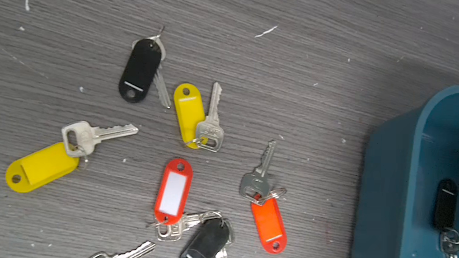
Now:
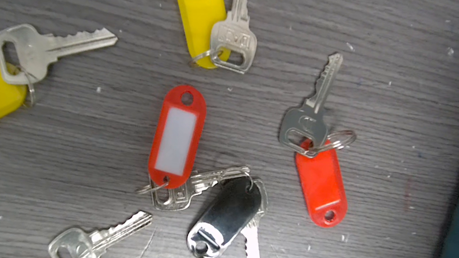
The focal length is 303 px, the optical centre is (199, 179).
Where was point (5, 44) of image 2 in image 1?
[69, 132]
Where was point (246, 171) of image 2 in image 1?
[219, 214]
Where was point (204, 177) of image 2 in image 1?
[191, 218]
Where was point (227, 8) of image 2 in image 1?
[206, 114]
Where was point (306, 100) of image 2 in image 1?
[256, 169]
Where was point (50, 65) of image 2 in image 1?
[96, 145]
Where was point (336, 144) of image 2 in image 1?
[276, 196]
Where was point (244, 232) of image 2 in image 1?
[218, 257]
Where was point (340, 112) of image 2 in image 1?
[278, 176]
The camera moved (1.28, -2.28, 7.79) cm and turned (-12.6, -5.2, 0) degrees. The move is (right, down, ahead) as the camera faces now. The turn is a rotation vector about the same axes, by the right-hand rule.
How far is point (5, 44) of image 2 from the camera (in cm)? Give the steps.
In image 1: (69, 132)
Lens distortion: small, but non-square pixels can throw off triangulation
Depth by eye ≈ 13.8 cm
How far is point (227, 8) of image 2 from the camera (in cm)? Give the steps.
In image 1: (206, 114)
Lens distortion: small, but non-square pixels can throw off triangulation
Depth by eye ≈ 15.0 cm
